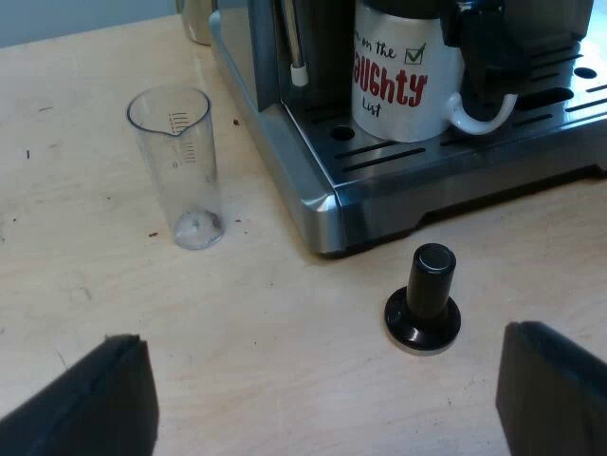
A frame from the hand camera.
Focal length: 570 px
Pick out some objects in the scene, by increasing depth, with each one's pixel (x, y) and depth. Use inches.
1. black coffee tamper: [422, 316], 14.3 in
2. white mug: [407, 82], 15.2 in
3. clear measuring cup: [173, 123], 15.4 in
4. silver espresso machine: [286, 65], 17.5 in

